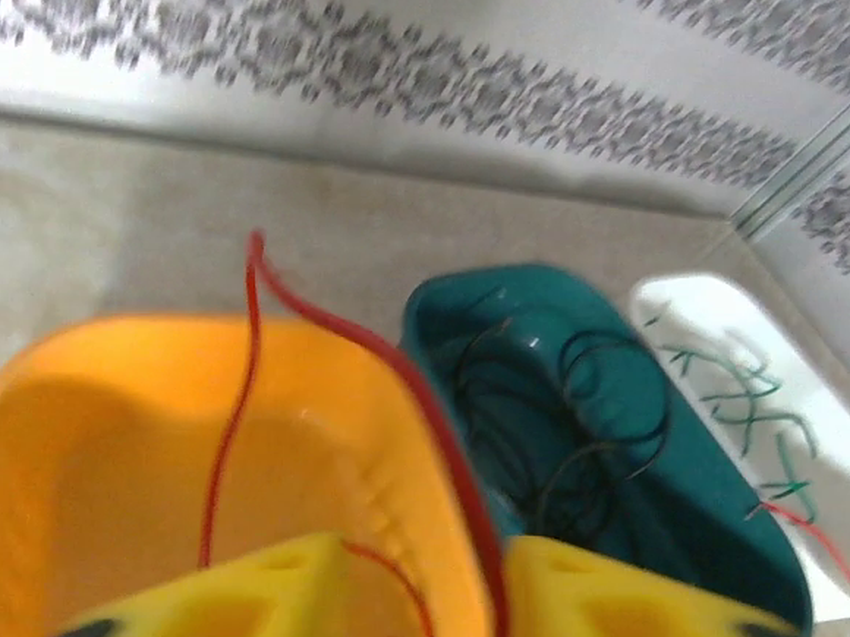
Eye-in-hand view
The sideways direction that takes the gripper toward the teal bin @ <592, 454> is right.
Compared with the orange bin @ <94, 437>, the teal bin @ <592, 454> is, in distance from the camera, farther.
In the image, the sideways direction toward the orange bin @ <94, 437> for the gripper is left.
